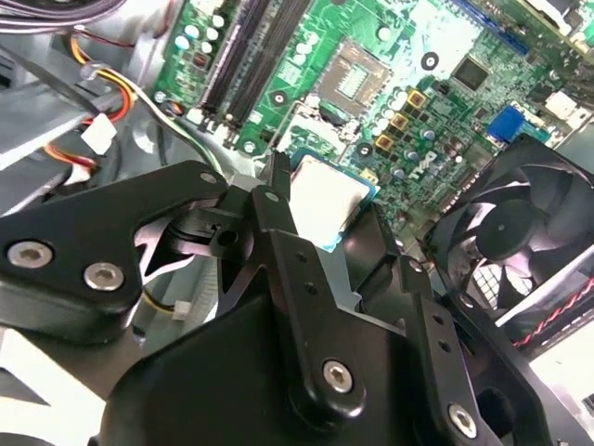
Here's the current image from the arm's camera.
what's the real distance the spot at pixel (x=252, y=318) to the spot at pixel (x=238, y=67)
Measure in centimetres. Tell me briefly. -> That's roughly 21.3 centimeters.
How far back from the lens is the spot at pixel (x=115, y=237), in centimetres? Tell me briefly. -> Roughly 7.4 centimeters.
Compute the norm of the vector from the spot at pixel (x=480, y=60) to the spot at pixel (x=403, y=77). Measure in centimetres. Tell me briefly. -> Best guess: 5.2 centimeters.
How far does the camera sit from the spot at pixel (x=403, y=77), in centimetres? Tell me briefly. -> Looks like 25.3 centimeters.
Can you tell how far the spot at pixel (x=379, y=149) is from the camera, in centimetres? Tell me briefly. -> It's roughly 28.0 centimeters from the lens.
